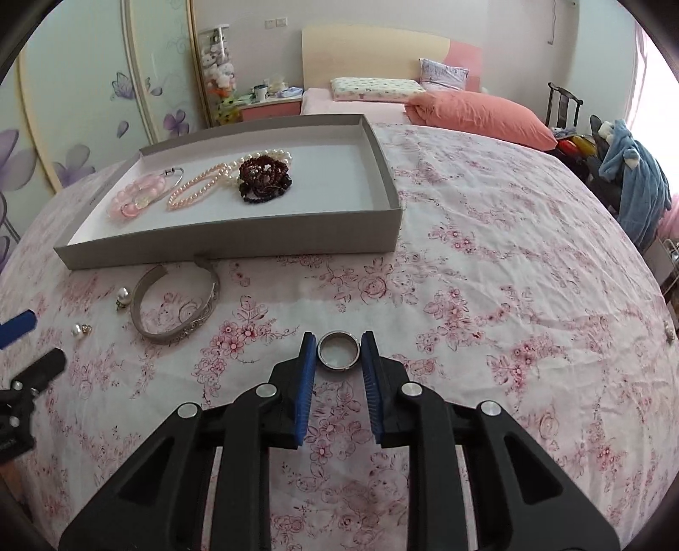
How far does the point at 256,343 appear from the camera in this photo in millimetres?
130

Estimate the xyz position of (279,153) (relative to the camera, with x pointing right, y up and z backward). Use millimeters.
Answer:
(-64, 130, -253)

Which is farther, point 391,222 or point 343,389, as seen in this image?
point 391,222

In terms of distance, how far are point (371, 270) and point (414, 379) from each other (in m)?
0.071

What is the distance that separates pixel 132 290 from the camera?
151 mm

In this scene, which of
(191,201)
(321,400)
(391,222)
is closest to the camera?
(321,400)

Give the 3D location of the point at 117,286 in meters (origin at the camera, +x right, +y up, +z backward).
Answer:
(-0.177, -0.009, -0.153)

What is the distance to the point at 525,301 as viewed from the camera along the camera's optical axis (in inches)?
5.62

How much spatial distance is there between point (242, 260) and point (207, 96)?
2.277 meters

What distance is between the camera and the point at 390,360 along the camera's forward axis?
3.79 inches

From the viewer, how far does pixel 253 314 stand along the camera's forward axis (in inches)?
5.55

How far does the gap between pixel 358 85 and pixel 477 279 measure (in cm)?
182.2

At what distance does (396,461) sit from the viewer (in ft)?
0.300

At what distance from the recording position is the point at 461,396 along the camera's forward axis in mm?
109

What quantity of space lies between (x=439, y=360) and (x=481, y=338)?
0.031m

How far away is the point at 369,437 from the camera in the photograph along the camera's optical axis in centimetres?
10.0

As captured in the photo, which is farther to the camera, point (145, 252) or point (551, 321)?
point (145, 252)

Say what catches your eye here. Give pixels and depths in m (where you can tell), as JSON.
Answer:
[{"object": "silver ring", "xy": [338, 355]}, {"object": "pink floral cloth", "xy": [488, 297], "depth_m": 0.146}, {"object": "tray", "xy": [238, 237], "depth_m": 0.150}]
